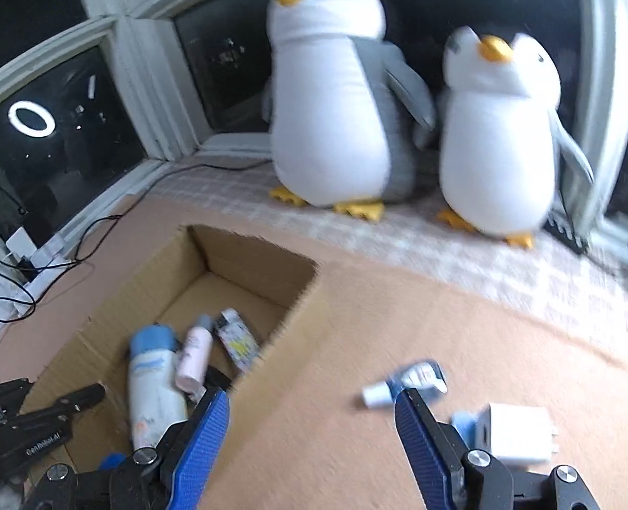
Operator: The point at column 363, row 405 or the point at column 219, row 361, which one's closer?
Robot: Checking the point at column 219, row 361 against the point at column 363, row 405, the one with less depth is the point at column 363, row 405.
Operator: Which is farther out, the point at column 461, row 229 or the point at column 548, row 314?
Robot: Of the two, the point at column 461, row 229 and the point at column 548, row 314, the farther is the point at column 461, row 229.
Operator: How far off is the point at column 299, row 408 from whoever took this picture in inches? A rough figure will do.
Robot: From where the picture was taken, the point at column 299, row 408 is about 8 inches away.
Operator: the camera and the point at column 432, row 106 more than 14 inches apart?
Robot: no
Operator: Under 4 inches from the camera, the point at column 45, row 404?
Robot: no
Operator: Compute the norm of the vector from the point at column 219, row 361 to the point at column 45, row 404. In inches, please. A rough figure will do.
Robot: The distance of the point at column 219, row 361 from the point at column 45, row 404 is about 7 inches.
